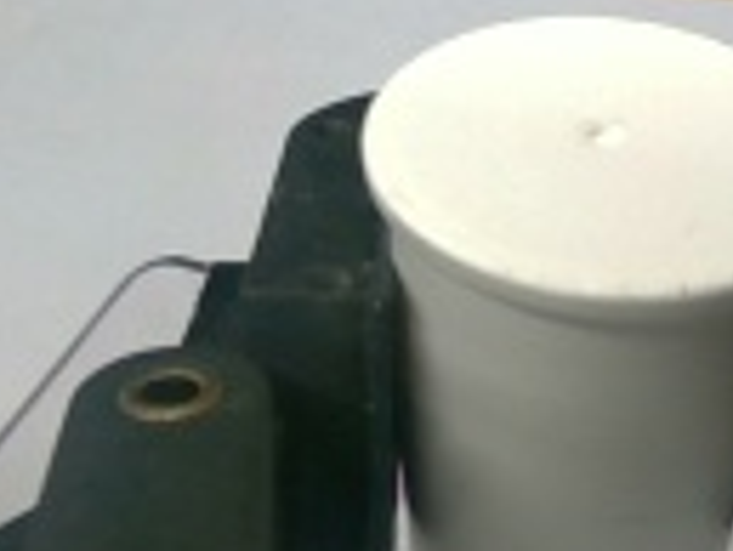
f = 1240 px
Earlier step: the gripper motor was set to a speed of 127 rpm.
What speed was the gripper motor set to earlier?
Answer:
127 rpm
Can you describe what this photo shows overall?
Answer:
A large white cylinder with a flat top stands on the right, next to a dark part with rounded edges and a brass-coloured ring around a hole. A thin dark wire bends down to the left, and the background is plain pale grey. The picture is a little blurry.
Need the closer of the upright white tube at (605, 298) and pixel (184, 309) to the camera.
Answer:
The upright white tube at (605, 298).
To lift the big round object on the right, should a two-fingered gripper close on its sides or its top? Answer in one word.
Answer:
Sides
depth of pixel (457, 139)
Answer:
Roughly 80 millimeters.
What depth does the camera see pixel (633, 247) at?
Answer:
Roughly 71 millimeters.
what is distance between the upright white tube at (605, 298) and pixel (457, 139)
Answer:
Roughly 17 millimeters.
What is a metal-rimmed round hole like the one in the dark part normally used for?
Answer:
Taking a screw or bolt
